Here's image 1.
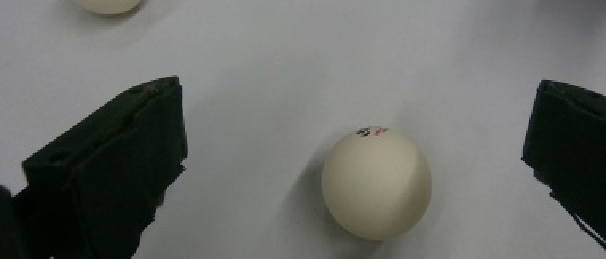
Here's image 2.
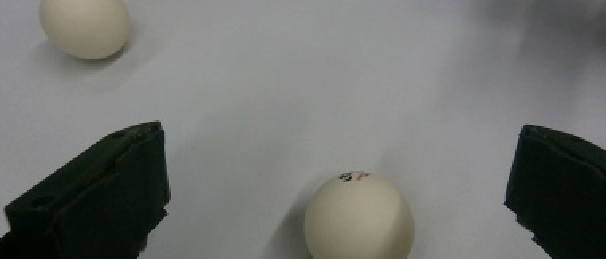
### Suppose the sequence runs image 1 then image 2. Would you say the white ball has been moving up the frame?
no

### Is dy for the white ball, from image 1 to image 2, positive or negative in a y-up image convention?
negative

